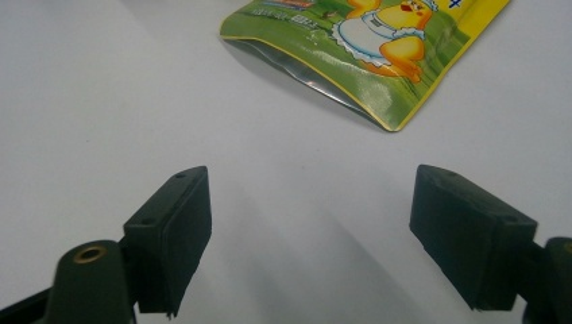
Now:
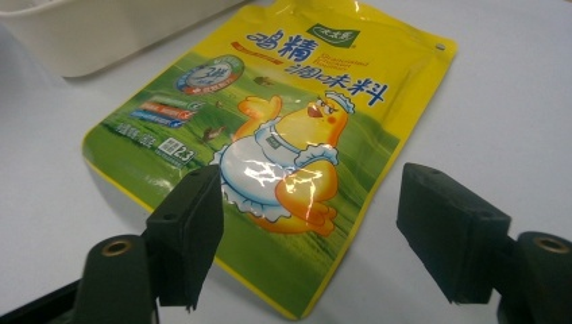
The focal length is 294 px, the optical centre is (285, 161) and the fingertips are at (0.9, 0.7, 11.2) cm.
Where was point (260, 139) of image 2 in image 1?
[365, 20]
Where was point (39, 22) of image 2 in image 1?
out of view
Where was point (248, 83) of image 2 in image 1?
out of view
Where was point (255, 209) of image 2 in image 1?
[365, 58]
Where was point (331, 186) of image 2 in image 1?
[419, 52]
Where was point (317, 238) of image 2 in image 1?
[409, 82]
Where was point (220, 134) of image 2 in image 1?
[336, 14]
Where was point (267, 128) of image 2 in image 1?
[370, 15]
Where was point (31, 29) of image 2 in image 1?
out of view
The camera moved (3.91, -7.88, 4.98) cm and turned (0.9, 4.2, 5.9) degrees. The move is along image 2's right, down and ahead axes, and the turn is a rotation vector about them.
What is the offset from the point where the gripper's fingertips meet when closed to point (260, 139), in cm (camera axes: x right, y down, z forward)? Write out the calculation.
Match in image 1: (365, 20)
Lens distortion: small
Corrected for the turn = (365, 20) rotated by (-0.9, -4.2, -5.9) degrees = (328, 22)
Shift in y = 22 − 139 = -117 px
Pixels from centre = 22 − 161 = -139 px
Depth = (focal length × move down − pixels from centre × move ahead) / shift = (294 × (-7.88) − (-139) × 4.98) / (-117) = (-2316.72 − (-692.22)) / (-117) = -1624.5 / (-117) = 13.9 cm
Right of the camera = (x − centre x) × depth / focal length = (260 − 285) × 13.9 / 294 = -1.2 cm
Down from the camera = (y − centre y) × depth / focal length = (139 − 161) × 13.9 / 294 = -1.0 cm
From the fingertips = (right, down, depth) − fingertips = (-1.2, -1.0, 13.9) − (0.9, 0.7, 11.2) = (-2.1, -1.7, 2.7) cm
Would closing now pinch that exact spot? no
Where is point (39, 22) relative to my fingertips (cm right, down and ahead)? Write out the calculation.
Match in image 1: out of view, so can't triangulate
Depth ≈ 16.0 cm
Right of the camera ≈ -13.5 cm
Down from the camera ≈ -7.7 cm
From the fingertips = (right, down, depth) − fingertips = (-13.5, -7.7, 16.0) − (0.9, 0.7, 11.2) = (-14.4, -8.4, 4.8) cm
Would closing now pinch that exact spot? no
